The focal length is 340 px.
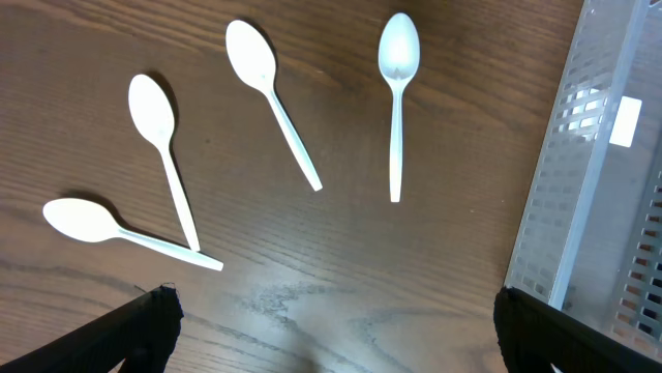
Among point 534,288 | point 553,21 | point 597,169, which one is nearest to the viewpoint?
point 597,169

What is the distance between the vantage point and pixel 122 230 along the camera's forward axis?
0.316 meters

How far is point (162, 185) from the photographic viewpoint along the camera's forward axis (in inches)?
12.51

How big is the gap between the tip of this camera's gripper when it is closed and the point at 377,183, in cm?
22.8

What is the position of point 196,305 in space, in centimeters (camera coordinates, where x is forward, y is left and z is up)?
(32.2, 13.3, -11.3)

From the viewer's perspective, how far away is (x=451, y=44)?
311 mm

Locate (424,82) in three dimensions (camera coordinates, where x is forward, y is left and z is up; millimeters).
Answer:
(313, -84, 98)

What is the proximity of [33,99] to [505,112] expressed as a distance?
1.464 feet

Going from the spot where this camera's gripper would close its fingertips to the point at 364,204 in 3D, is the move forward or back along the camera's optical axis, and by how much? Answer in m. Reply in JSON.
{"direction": "forward", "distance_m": 0.222}

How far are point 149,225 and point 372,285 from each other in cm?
22.1

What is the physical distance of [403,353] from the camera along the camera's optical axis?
12.71 inches

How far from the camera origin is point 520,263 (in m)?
0.300

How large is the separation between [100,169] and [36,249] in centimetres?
10.0

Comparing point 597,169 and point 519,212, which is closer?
point 597,169

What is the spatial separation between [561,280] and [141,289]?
14.27 inches

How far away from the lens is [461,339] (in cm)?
32.2

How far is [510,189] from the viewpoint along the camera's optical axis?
31.6 centimetres

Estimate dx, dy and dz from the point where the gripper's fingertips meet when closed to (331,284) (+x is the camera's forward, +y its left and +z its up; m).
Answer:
(0.225, 0.001, -0.059)

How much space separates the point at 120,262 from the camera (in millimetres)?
321

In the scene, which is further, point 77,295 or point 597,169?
point 77,295

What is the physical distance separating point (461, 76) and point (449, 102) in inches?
1.05

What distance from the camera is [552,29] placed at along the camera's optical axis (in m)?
0.310

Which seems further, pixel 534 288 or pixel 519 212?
pixel 519 212

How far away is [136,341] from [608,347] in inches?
3.84

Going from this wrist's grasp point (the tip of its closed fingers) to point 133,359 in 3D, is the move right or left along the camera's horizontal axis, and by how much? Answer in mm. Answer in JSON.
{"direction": "left", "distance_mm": 48}

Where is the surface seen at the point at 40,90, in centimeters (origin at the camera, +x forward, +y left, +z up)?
(31.5, 27.8, 9.2)

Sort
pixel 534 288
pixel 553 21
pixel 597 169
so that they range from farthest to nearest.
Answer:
pixel 553 21
pixel 534 288
pixel 597 169
